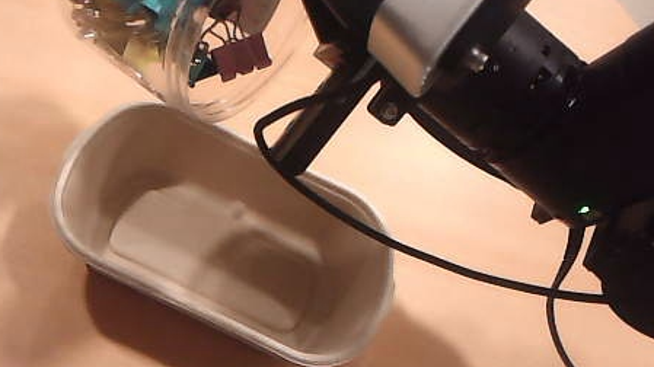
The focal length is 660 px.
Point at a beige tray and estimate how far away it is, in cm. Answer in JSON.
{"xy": [169, 206], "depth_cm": 40.7}
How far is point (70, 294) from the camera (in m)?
0.36
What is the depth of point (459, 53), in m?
0.19
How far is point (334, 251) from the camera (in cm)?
40.8
